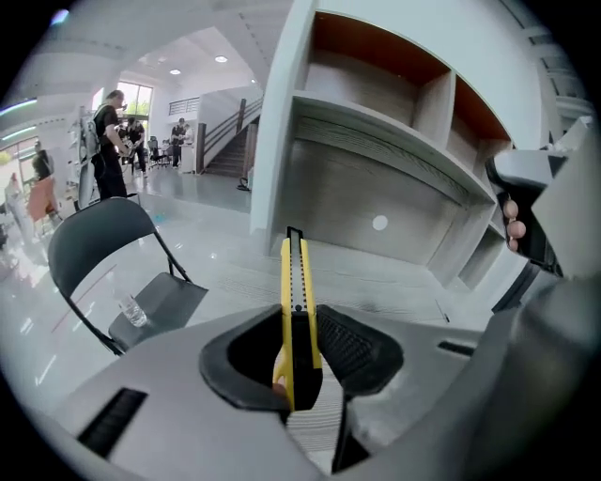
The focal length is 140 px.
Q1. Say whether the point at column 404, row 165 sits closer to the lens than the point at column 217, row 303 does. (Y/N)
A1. N

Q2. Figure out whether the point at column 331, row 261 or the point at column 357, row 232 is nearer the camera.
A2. The nearer one is the point at column 331, row 261.

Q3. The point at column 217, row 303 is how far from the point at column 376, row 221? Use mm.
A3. Roughly 457mm in a straight line.

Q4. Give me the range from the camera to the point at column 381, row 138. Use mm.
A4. That's 267mm.

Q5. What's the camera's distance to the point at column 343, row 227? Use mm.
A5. It's 427mm away.

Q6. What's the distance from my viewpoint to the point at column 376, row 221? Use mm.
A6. Roughly 408mm from the viewpoint.

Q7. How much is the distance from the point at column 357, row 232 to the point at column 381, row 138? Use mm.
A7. I'd say 274mm.

